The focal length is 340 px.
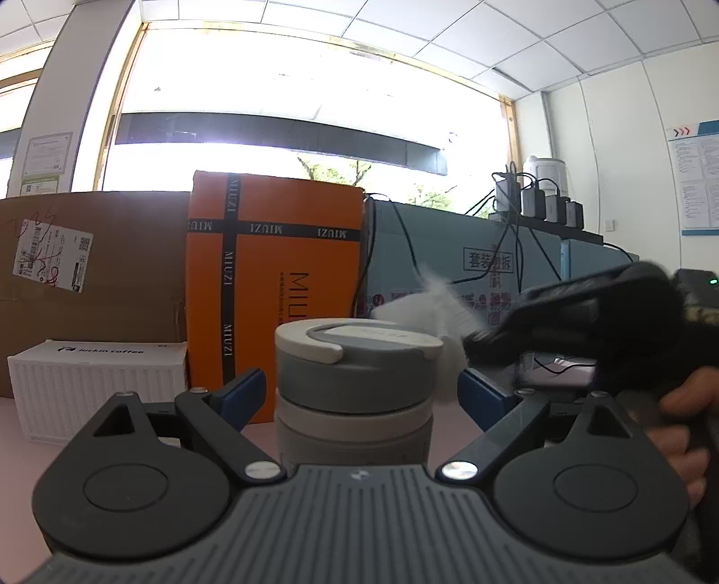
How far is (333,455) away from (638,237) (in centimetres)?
264.8

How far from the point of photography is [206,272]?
325 millimetres

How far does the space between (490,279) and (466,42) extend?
7.772 feet

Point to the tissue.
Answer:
(432, 315)

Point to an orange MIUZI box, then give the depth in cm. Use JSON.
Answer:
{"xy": [288, 270], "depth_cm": 36.8}

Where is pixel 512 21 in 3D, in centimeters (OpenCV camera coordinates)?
(102.4, -183.0, 153.8)

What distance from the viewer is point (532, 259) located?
0.579 m

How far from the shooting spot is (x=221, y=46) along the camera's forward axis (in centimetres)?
193.8

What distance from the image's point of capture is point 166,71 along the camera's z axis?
2111 mm

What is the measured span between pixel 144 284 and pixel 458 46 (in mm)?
2664

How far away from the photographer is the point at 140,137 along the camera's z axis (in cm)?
263.8

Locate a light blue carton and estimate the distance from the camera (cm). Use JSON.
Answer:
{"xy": [454, 265], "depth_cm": 49.4}

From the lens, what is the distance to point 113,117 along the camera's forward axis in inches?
58.14

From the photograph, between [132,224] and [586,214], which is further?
[586,214]

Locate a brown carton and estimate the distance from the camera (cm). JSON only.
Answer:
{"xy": [90, 279], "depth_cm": 31.8}

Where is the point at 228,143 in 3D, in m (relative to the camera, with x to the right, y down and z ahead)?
(-1.383, -1.558, 3.078)

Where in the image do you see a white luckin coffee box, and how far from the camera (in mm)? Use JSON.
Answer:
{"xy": [97, 387], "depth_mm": 241}

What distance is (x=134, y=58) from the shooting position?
145.7 cm

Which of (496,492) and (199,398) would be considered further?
(199,398)

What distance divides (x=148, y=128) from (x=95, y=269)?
3425 millimetres

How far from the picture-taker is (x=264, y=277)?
35.6cm

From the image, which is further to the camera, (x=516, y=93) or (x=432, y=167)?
(x=432, y=167)
